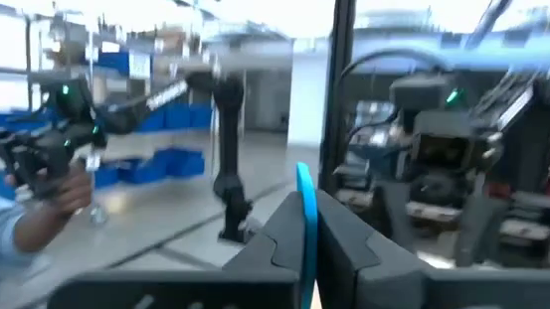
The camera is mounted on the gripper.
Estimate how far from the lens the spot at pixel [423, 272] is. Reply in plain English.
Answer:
The depth is 1.5 in.
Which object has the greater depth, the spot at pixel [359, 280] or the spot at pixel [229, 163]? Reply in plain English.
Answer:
The more distant is the spot at pixel [229, 163].
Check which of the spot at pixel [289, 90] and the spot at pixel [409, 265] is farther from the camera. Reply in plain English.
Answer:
the spot at pixel [289, 90]
